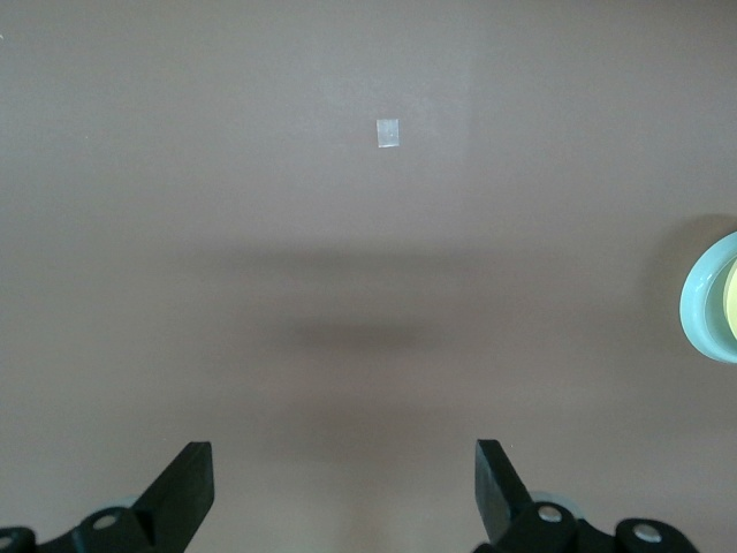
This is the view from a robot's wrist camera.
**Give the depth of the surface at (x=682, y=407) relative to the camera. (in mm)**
595 mm

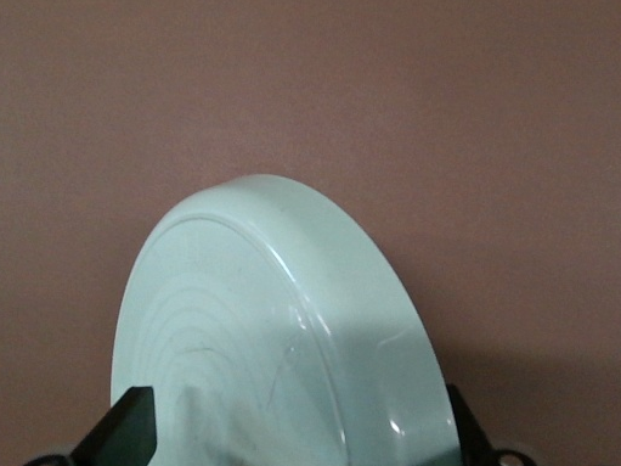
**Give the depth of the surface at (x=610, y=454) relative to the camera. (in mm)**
212 mm

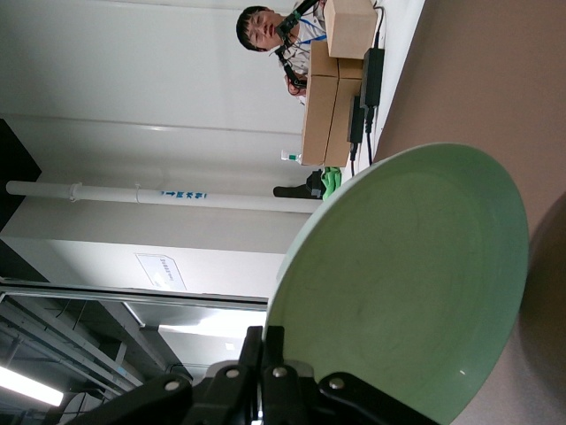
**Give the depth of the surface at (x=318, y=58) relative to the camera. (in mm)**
794 mm

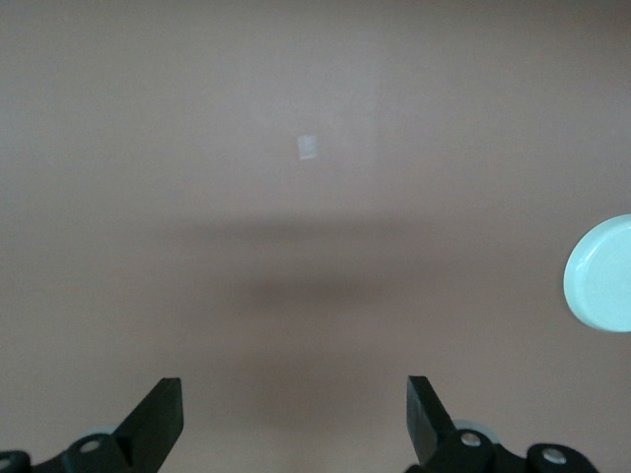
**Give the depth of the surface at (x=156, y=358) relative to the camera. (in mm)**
571 mm

